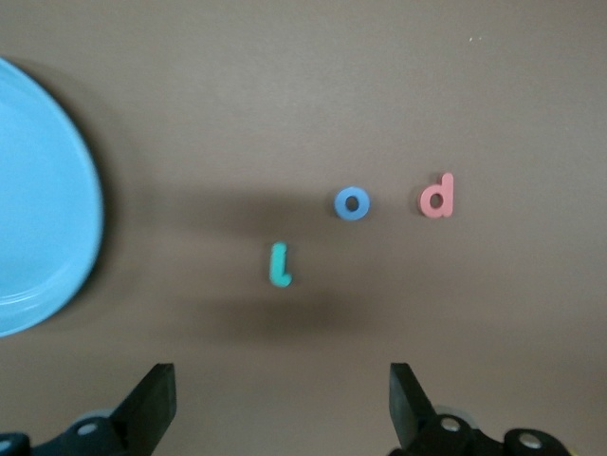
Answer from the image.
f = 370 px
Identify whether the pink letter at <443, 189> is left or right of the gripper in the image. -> I'm going with right.
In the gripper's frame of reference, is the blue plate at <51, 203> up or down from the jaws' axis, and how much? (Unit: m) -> The gripper should go 0.074 m up.
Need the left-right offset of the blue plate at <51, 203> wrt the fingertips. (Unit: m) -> It comes to 0.168 m left.
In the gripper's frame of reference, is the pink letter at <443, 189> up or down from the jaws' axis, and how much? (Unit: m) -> It's 0.084 m up in the gripper's frame.
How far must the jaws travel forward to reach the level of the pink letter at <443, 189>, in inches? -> Still 4.5 in.
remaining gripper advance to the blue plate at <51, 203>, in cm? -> 9.7 cm in the pointing direction.
